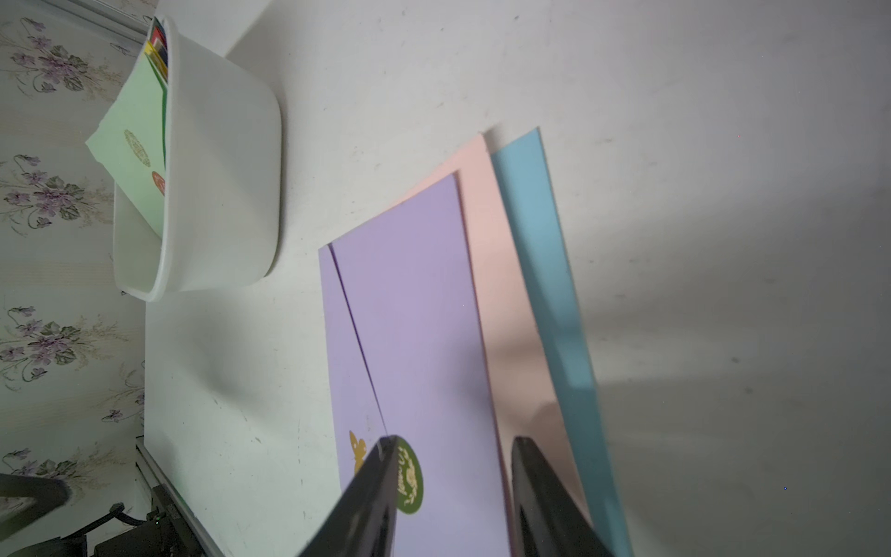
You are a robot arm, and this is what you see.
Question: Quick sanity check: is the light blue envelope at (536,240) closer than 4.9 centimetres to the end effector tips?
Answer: nope

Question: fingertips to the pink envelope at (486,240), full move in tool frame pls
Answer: 1.4 centimetres to the right; 4.6 centimetres up; 4.9 centimetres forward

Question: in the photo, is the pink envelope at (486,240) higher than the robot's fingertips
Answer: yep

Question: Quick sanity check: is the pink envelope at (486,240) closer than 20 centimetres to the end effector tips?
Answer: yep

